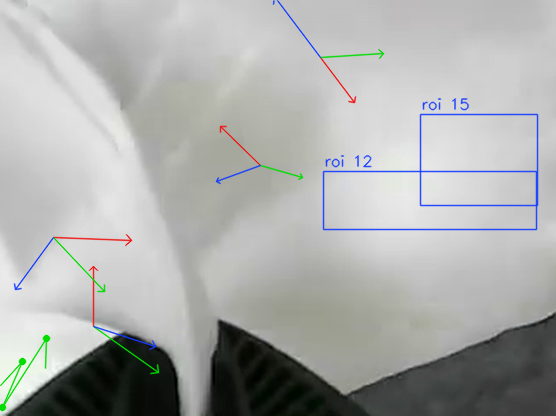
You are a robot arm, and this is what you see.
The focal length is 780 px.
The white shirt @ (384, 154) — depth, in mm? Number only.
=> 181
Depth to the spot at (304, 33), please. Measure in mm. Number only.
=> 170
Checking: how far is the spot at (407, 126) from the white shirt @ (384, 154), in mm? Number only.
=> 8
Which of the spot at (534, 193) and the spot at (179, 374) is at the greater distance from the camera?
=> spot at (534, 193)
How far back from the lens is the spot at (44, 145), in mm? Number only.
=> 144
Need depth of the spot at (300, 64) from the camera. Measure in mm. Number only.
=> 172
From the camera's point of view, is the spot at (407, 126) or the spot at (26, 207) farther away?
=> spot at (407, 126)
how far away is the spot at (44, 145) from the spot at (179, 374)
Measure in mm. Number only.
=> 52
